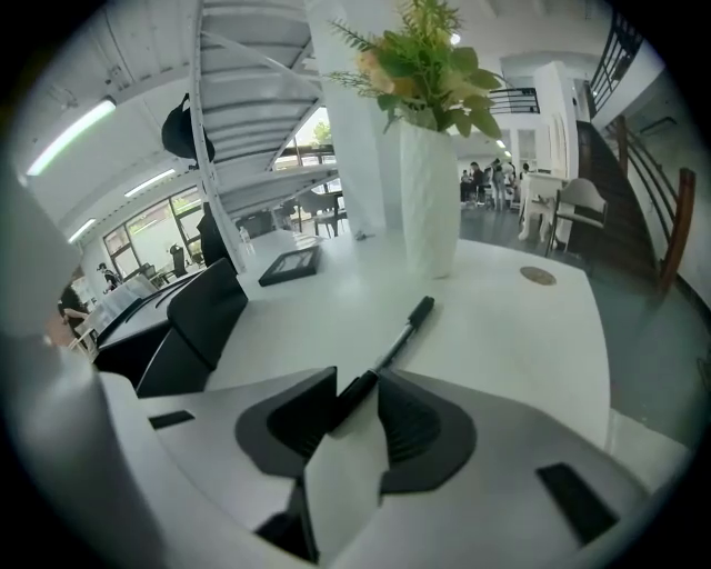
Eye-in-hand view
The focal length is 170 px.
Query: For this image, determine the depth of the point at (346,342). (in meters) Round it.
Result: About 0.16m.
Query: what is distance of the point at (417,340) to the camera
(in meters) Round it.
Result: The camera is 0.15m from the point at (417,340).
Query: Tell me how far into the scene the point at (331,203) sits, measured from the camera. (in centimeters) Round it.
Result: That's 137cm.
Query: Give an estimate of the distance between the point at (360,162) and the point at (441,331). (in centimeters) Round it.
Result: It's about 55cm.
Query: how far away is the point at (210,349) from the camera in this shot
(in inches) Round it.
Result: That's 6in.
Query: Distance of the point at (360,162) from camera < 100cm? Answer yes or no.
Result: Yes.
